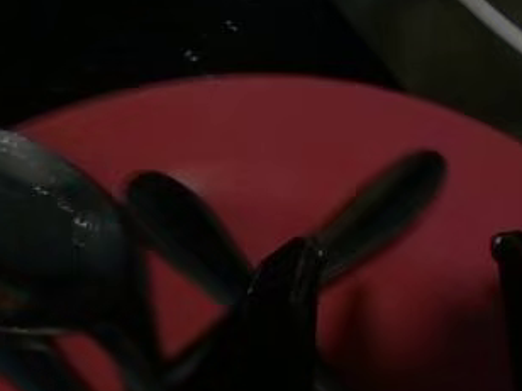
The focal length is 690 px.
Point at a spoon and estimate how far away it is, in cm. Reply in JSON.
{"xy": [14, 215], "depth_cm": 16.7}
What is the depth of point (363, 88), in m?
0.194
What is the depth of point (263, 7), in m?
0.277
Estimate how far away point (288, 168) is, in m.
0.194
